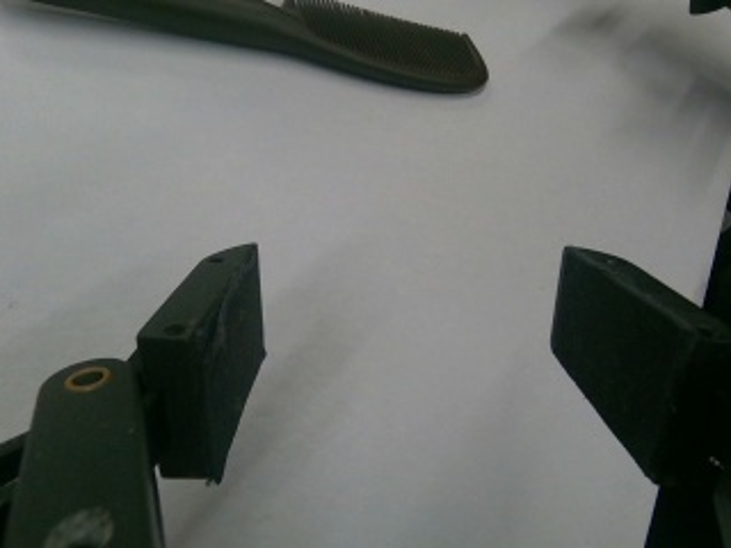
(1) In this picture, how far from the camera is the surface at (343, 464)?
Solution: I'd estimate 13.7 centimetres.
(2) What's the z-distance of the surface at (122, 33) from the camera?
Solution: I'd estimate 18.7 centimetres.
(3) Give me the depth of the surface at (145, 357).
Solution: It's 6.8 centimetres away.
